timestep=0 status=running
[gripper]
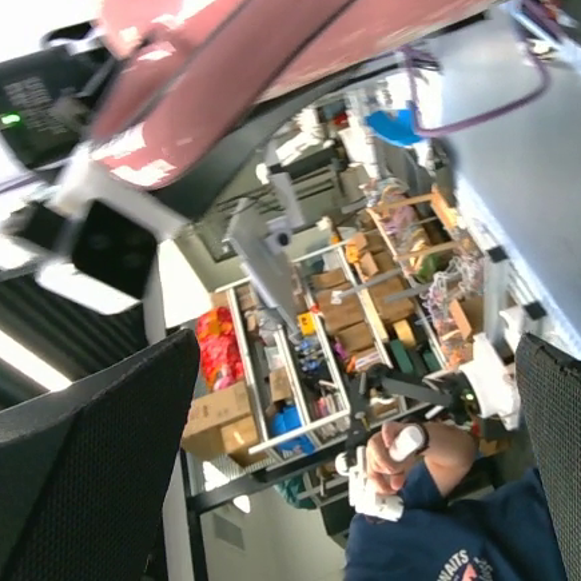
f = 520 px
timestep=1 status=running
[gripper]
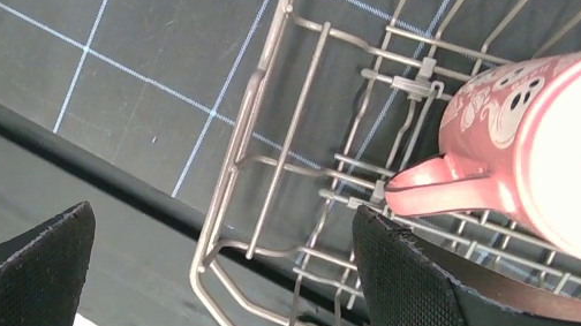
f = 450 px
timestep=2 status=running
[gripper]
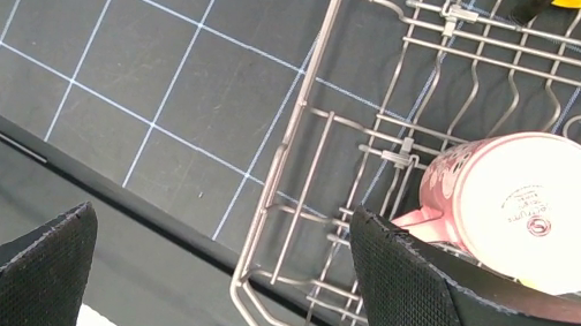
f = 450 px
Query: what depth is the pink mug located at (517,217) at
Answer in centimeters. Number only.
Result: 25.6
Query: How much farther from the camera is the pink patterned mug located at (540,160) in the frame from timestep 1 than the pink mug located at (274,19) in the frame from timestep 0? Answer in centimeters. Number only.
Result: 6.3
